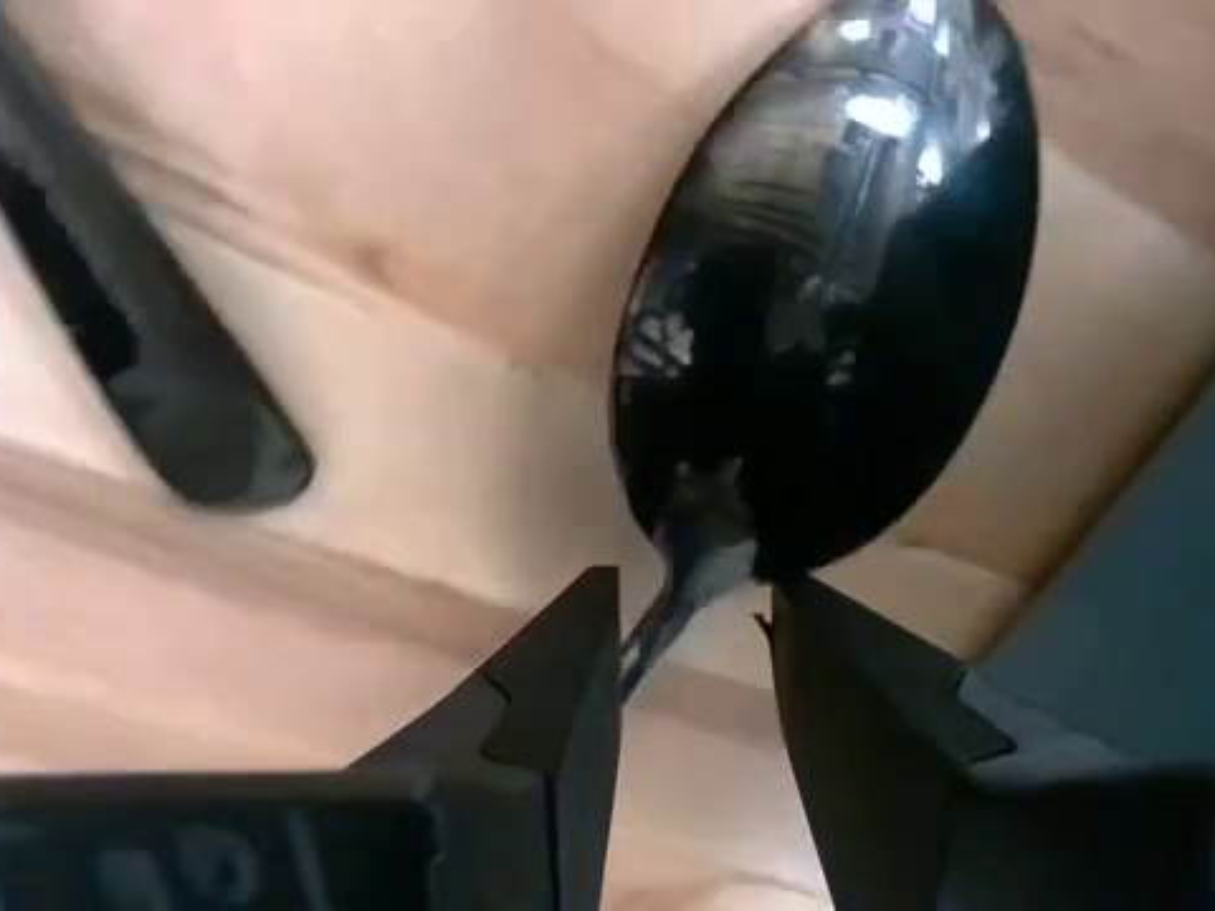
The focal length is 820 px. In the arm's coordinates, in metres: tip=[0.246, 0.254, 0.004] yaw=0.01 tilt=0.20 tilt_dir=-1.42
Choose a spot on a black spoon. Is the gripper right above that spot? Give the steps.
Black spoon: pixel (866, 206)
Spot straight below the gripper: (708, 593)
Gap right in the picture ≈ 0.015 m
Gap up in the picture ≈ 0.050 m
Picture right, in the arm's axes = (cos(yaw), sin(yaw)) = (cos(0.01), sin(0.01)) = (1.000, 0.010)
Picture up, in the arm's axes = (-sin(yaw), cos(yaw)) = (-0.010, 1.000)
Move = gap right × picture right + gap up × picture up = 0.015 × (1.000, 0.010) + 0.050 × (-0.010, 1.000) = (0.014, 0.050) m
New position = tip + move = (0.246, 0.254) + (0.014, 0.050) = (0.260, 0.304) m
Distance to move = √(0.014² + 0.050²) = 0.052 m
Lined up (within 0.02 m)? 0.052 ≥ 0.02, so no
